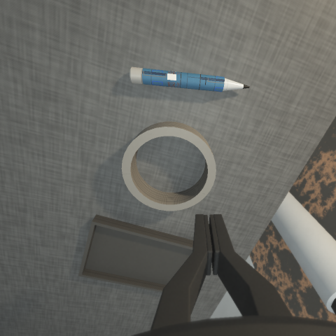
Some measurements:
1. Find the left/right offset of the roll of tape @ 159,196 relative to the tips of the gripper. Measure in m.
left by 0.044 m
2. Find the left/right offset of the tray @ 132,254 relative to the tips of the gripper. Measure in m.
left by 0.091 m
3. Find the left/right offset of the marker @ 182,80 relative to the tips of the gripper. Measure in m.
left by 0.015 m
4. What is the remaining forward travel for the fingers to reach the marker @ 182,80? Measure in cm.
around 9.6 cm
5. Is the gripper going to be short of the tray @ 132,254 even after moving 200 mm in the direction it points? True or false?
false
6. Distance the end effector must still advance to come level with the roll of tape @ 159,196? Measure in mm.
around 95 mm
